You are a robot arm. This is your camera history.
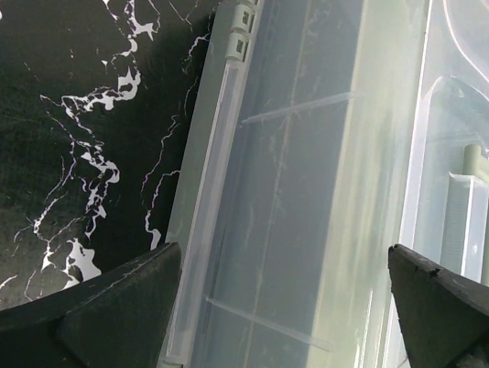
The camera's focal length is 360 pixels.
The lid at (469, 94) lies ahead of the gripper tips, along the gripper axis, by 12.1 centimetres.
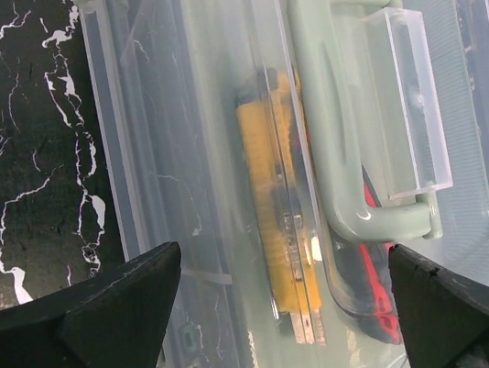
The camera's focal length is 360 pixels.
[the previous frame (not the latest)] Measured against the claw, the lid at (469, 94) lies right.
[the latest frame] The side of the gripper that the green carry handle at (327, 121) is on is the right.
